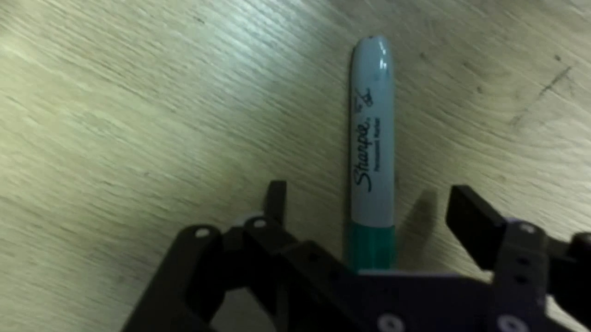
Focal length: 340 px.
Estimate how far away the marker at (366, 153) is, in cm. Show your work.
Actual span: about 2.1 cm
Opposite edges: (350, 153), (394, 153)
Apparent span = 394 - 350 = 44 px
Distance from the camera = focal length * actual span / apparent span = 340 * 2.1 / 44 = 16.2 cm
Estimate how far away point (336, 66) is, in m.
0.169
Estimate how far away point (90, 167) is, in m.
0.149
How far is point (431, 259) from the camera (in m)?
0.191
